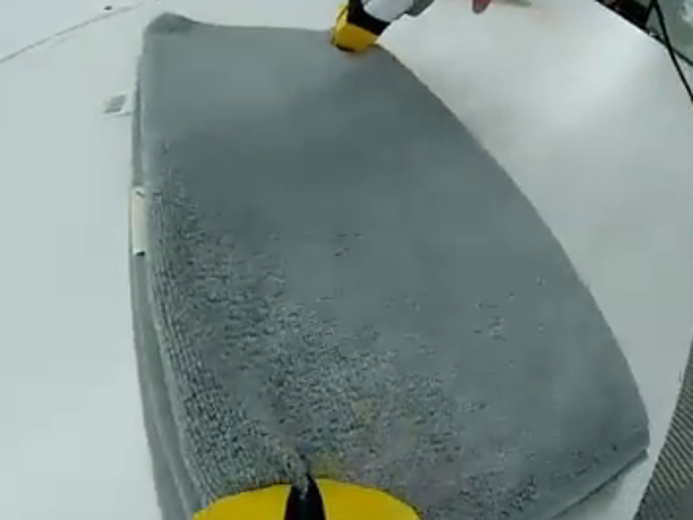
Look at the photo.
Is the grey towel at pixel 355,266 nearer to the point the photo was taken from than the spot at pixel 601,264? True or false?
true
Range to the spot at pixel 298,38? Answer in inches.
10.7 inches
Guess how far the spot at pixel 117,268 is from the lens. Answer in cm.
15.6 centimeters
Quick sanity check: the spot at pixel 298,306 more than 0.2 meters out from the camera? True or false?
false
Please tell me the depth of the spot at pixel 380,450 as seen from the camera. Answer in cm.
11.3 centimeters
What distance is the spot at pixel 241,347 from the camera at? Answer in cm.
12.5 centimeters
